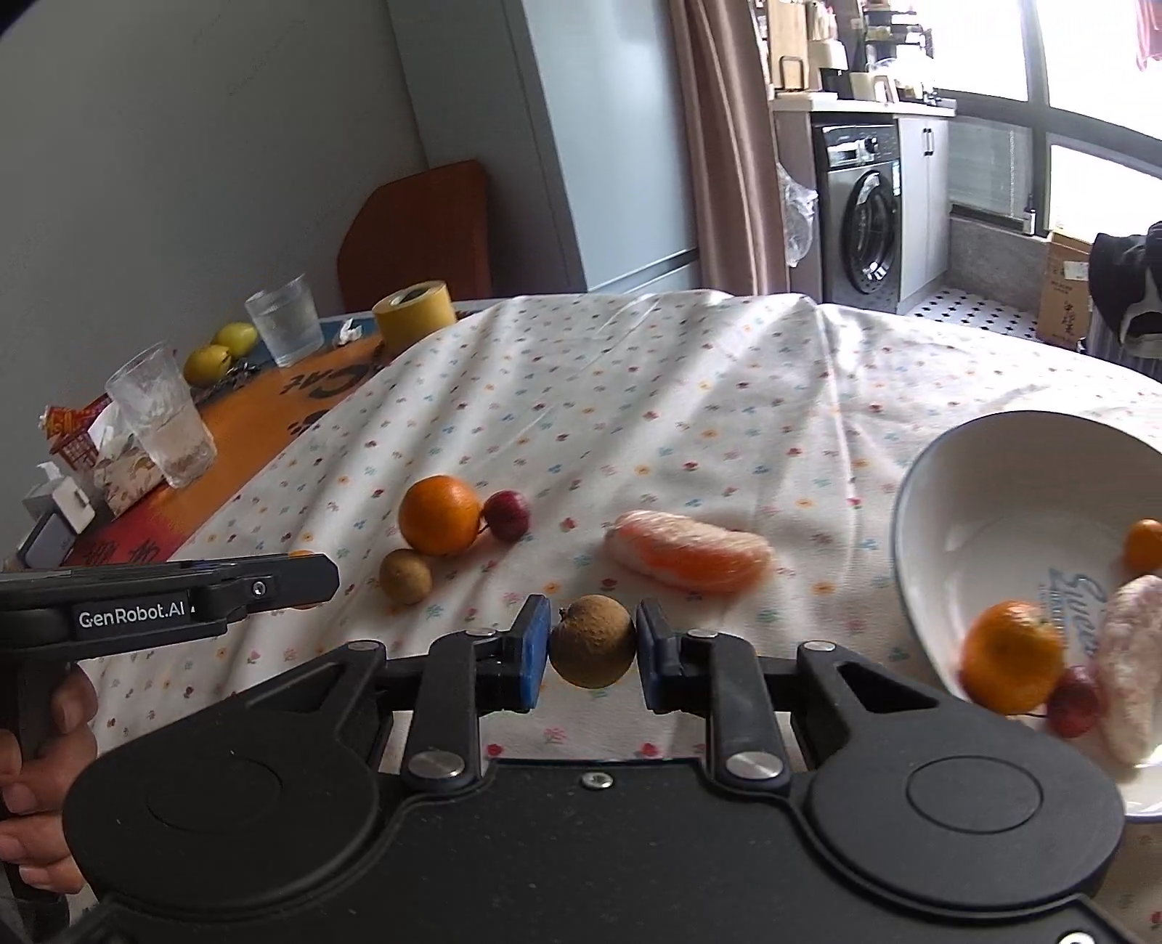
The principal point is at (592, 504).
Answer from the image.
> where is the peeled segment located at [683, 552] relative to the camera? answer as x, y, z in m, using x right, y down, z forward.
(0.035, 0.029, 0.216)
